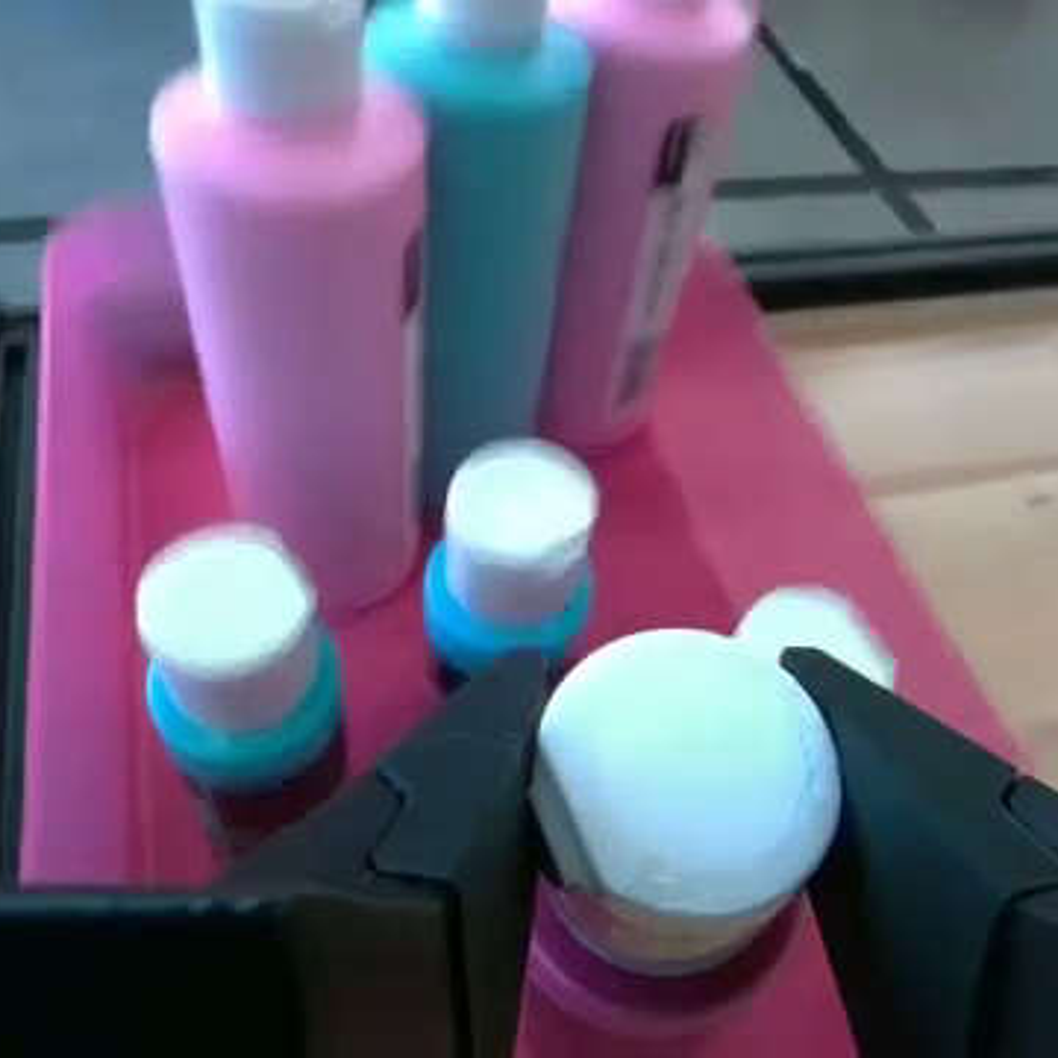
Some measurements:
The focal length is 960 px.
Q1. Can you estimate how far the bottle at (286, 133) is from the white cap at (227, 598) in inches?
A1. ~3.2 in

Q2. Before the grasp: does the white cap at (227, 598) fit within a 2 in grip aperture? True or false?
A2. True

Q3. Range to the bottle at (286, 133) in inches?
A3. I'd estimate 6.5 in.

